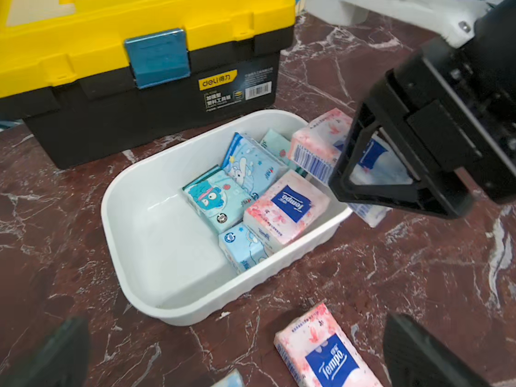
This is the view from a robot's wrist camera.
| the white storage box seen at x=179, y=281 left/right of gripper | Left. |
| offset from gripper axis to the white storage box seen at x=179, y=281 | 5.8 centimetres left and 16.7 centimetres down. |
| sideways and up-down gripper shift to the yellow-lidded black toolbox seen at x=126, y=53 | 11.8 centimetres left and 2.4 centimetres up. |
